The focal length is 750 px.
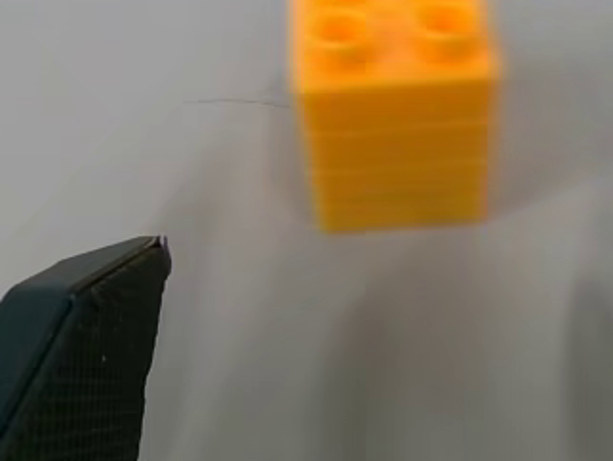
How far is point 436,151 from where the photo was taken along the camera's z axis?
0.120 meters

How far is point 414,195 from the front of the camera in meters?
0.129

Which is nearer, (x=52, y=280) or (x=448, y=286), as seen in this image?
(x=52, y=280)

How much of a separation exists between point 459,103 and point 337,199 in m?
0.028

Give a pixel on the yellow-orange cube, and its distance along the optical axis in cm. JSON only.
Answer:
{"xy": [393, 82], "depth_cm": 11.0}

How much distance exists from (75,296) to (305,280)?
0.064 m

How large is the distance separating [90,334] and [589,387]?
7.9cm

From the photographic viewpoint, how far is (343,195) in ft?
0.422

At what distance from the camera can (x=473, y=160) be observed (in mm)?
123

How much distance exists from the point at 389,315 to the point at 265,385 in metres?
0.024

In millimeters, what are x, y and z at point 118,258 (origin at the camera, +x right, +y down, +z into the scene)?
(-21, 3, 88)

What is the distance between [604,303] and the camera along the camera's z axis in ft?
0.412

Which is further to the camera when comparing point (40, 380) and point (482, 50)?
point (482, 50)

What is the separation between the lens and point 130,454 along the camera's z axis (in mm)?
84

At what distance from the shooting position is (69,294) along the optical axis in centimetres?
7.4

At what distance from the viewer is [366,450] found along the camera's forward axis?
113 millimetres

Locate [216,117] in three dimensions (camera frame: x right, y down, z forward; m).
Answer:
(-0.019, -0.024, 0.158)
